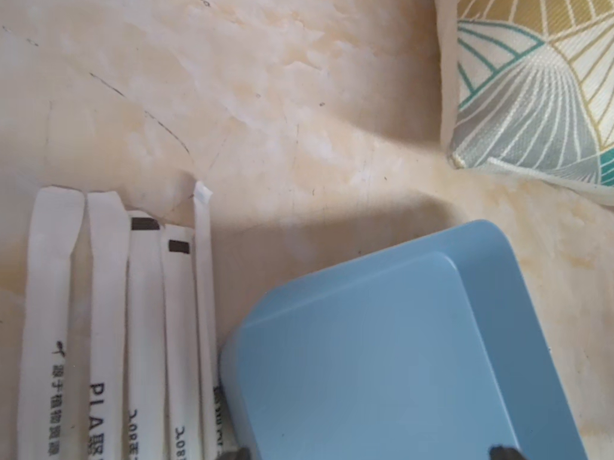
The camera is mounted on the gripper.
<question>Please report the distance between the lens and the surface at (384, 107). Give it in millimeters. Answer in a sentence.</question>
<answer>The surface at (384, 107) lies at roughly 274 mm from the camera.</answer>
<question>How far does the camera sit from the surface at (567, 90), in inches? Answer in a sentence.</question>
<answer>The depth of the surface at (567, 90) is 7 in.</answer>
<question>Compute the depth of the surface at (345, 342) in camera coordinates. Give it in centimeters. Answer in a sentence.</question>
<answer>The surface at (345, 342) sits 20 cm from the camera.</answer>
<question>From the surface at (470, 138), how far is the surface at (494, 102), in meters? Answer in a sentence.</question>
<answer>The actual distance between the surface at (470, 138) and the surface at (494, 102) is close to 0.02 m.</answer>
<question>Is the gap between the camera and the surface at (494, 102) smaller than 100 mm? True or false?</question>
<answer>false</answer>
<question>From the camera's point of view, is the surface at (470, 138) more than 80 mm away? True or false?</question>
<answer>true</answer>
